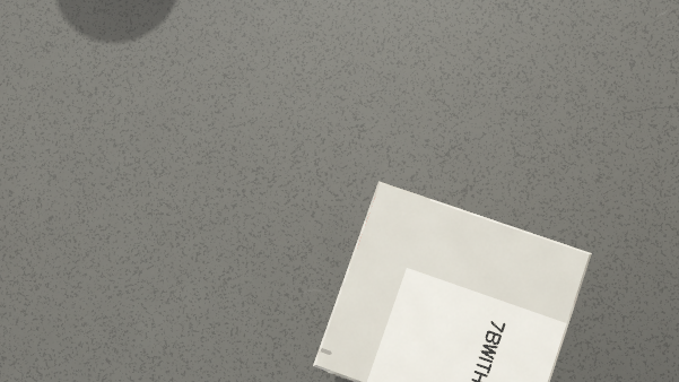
[request] What's the depth of the box near column 453, row 312 in this frame?
(a) 223 millimeters
(b) 394 millimeters
[reply] b
[request] is pixel column 499, row 224 further away than 730 millimeters from cam
(a) No
(b) Yes
[reply] a
[request] Camera distance of pixel column 532, row 359?
(a) 1735 millimeters
(b) 390 millimeters
(c) 823 millimeters
[reply] b
[request] If I drew a straight line from the box near column 453, row 312 to pixel column 532, row 359, how long would it be?
(a) 16 millimeters
(b) 31 millimeters
[reply] b
[request] Estimate the distance from the camera to pixel column 426, row 366.
(a) 391 millimeters
(b) 655 millimeters
[reply] a
